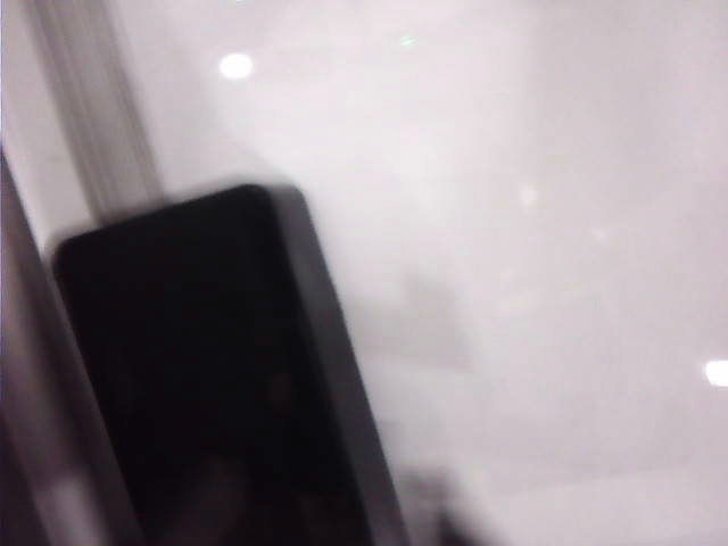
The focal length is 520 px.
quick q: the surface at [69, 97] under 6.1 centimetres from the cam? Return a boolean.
False

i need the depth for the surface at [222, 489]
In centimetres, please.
About 10.6 centimetres.

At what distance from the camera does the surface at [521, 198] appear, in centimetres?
About 11.9 centimetres.

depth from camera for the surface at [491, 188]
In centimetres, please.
About 11.9 centimetres.

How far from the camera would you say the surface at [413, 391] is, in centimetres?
About 12.5 centimetres.

